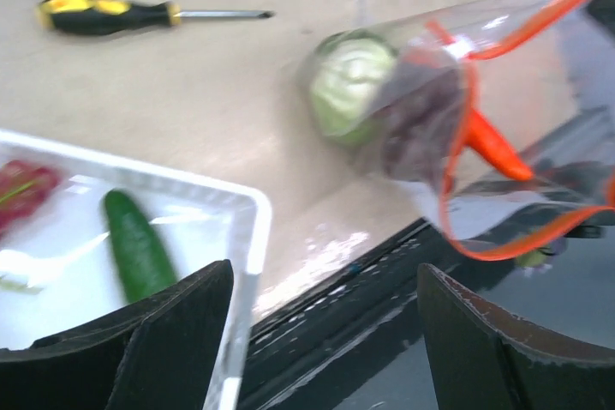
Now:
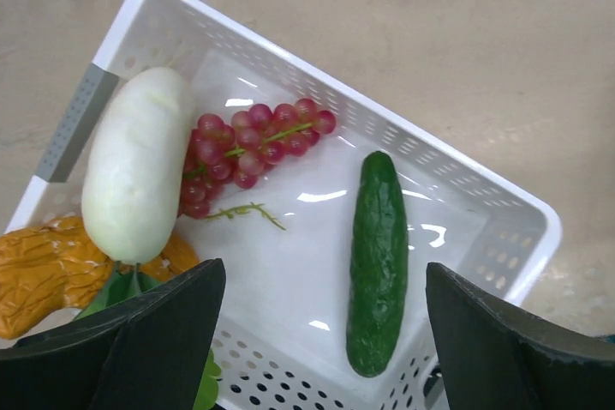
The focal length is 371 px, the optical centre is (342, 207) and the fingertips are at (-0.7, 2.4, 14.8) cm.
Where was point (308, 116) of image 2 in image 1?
[24, 176]
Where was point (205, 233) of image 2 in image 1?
out of view
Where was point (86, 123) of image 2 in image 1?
out of view
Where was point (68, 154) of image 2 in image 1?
out of view
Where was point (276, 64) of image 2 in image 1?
out of view
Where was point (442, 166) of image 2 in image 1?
[173, 186]
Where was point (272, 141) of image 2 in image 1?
out of view
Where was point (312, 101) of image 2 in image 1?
[22, 162]
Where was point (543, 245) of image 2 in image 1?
[261, 220]
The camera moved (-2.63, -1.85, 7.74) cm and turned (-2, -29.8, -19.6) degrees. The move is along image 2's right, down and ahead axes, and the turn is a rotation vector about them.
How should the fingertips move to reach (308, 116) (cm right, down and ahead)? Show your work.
In image 1: (24, 176)
Lens distortion: small, but the point shifts too little to triangulate reliably
Estimated depth ≈ 27.6 cm
Right of the camera = (x - centre x) · depth / focal length = (308 - 342) · 27.6 / 371 = -2.5 cm
Down from the camera = (y - centre y) · depth / focal length = (116 - 207) · 27.6 / 371 = -6.8 cm
Offset = (right, down, depth) - fingertips = (-2.5, -6.8, 27.6) - (-0.7, 2.4, 14.8) = (-1.8, -9.2, 12.8) cm
Between the fingers? no
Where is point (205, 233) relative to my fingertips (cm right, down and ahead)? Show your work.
In image 1: out of view, so can't triangulate
Estimated depth ≈ 30.9 cm
Right of the camera = (x - centre x) · depth / focal length = (205 - 342) · 30.9 / 371 = -11.4 cm
Down from the camera = (y - centre y) · depth / focal length = (233 - 207) · 30.9 / 371 = 2.2 cm
Offset = (right, down, depth) - fingertips = (-11.4, 2.2, 30.9) - (-0.7, 2.4, 14.8) = (-10.7, -0.2, 16.1) cm
Between the fingers? no
